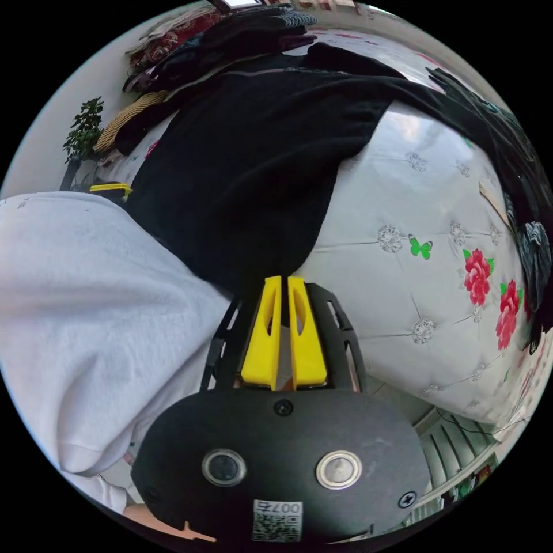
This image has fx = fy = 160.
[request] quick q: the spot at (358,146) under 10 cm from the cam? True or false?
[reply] False.
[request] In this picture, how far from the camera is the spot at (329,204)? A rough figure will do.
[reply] Roughly 23 cm.
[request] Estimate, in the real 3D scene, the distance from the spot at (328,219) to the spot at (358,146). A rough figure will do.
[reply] Roughly 16 cm.
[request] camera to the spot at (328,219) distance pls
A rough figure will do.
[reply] Roughly 23 cm.
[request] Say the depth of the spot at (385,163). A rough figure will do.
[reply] Roughly 20 cm.
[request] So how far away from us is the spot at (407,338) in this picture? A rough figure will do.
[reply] Roughly 20 cm.
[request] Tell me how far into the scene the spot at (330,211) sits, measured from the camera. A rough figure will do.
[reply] Roughly 23 cm.
